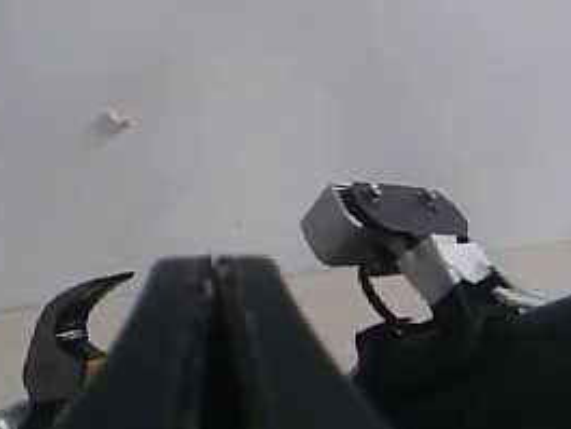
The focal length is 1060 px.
Estimate the distance that separates the spot at x=339, y=74 and the spot at x=367, y=307. (in centimetres) Answer: 15.7 cm.
Does the spot at x=498, y=106 lie beyond 200 cm of the camera? Answer: Nope.
what is distance of the spot at x=302, y=173 to the camera
(in centimetres) Answer: 75.1 cm.
Compute the depth of the spot at x=408, y=33 in camera coordinates. (in centimetres) Answer: 73.7 cm.
How far from the camera would you say the spot at x=412, y=171 is (centimetres)? Answer: 78.1 cm.
depth of the spot at x=367, y=307
(in centimetres) Answer: 73.2 cm.
Can you estimate how far the spot at x=498, y=106 is from the spot at x=412, y=171 (centimetres)? Answer: 7.9 cm.
Determine the distance from the spot at x=408, y=33 to the spot at x=302, y=173. (in centimetres) Answer: 12.3 cm.
